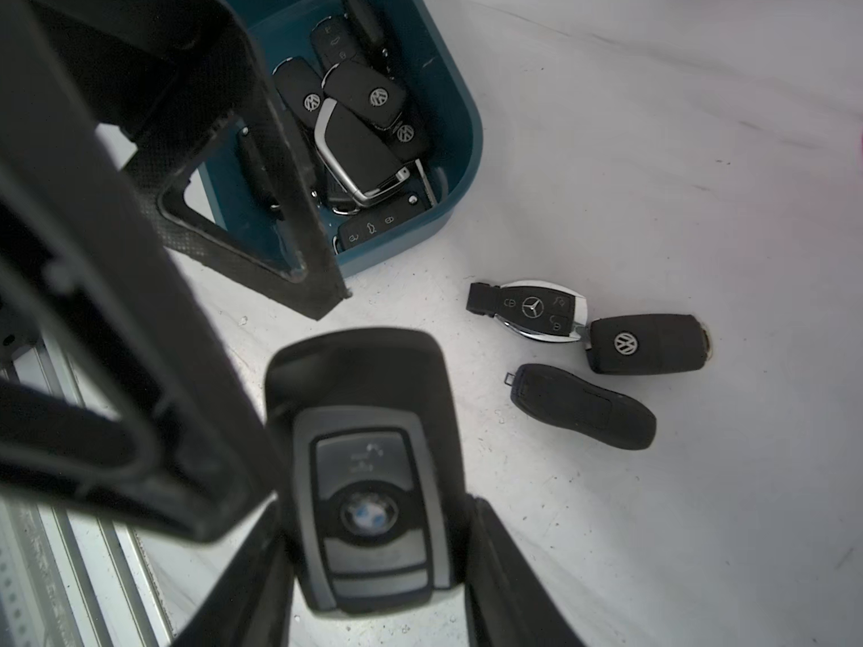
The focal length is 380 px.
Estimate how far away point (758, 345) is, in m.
0.246
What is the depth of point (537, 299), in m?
0.250
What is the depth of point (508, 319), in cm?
25.5
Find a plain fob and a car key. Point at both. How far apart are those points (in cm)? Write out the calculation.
Plain fob: at (553, 395), depth ≈ 23.9 cm
Car key: at (542, 310), depth ≈ 24.7 cm
Gap in the image plane ≈ 5.0 cm
Depth gap = 24.7 − 23.9 = 0.8 cm
Total distance = √(gap in the image plane² + depth gap²) = √(5.0² + 0.8²) = 5.1 cm
